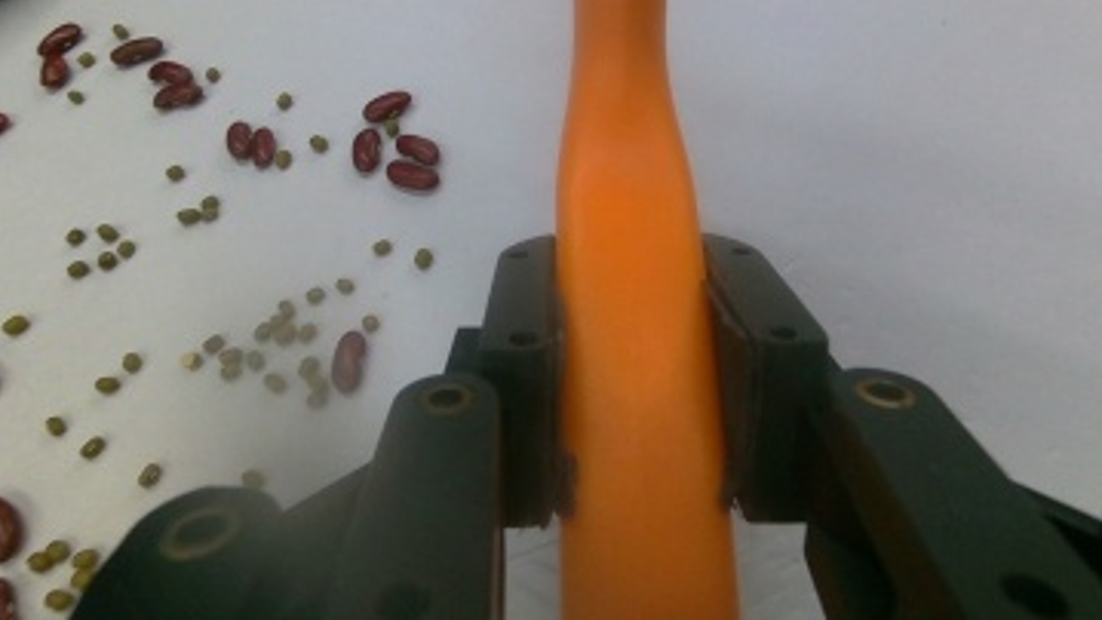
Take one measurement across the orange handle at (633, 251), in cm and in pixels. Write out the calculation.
Real span ~ 1.9 cm
Edges: (559, 252), (701, 251)
Apparent span = sqrt((701 - 559)**2 + (252 - 251)**2) = 142 px
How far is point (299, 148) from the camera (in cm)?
21.2
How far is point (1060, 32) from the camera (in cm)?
21.9
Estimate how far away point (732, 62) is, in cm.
22.0
